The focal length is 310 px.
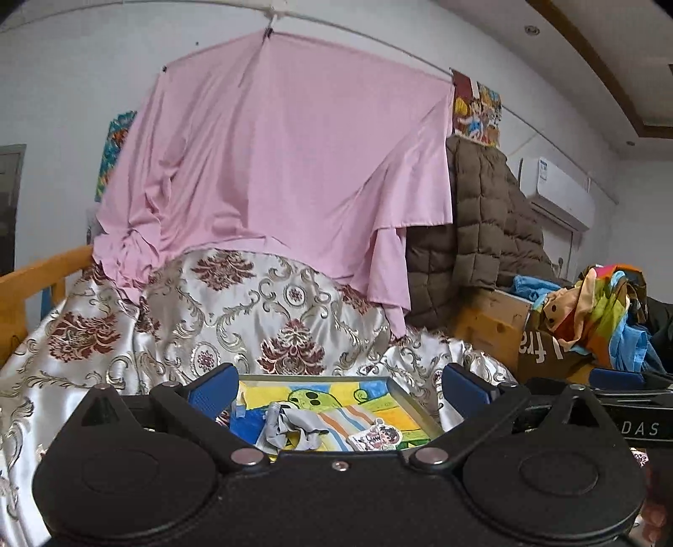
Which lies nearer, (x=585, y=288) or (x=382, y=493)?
(x=382, y=493)

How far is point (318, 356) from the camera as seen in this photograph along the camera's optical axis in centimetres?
71.5

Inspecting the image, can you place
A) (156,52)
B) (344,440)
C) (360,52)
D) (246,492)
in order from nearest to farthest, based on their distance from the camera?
(246,492) → (344,440) → (156,52) → (360,52)

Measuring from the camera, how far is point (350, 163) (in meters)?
1.144

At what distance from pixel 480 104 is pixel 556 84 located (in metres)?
0.995

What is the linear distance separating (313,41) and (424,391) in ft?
4.445

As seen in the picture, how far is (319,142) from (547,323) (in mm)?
974

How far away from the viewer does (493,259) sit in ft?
2.607

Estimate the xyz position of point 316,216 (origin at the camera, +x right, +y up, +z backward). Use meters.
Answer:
(-0.088, 0.272, -1.142)

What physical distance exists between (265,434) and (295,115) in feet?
3.513

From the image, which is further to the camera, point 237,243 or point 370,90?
point 370,90

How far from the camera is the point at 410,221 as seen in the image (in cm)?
92.7

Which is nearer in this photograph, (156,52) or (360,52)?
(156,52)

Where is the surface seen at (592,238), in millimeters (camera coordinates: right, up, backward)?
(2044, 420, -1923)

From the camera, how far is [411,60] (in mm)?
1172

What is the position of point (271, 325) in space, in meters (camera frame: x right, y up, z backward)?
(-0.155, -0.080, -0.699)

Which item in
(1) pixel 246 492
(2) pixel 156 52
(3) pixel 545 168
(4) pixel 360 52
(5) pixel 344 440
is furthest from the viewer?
(3) pixel 545 168

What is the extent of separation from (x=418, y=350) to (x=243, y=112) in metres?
0.999

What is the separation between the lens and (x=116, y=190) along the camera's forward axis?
0.866 m

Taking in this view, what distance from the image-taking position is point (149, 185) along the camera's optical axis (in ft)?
3.058

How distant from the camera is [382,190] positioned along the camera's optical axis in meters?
1.031

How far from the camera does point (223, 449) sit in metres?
0.060

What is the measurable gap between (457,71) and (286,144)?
1024 millimetres
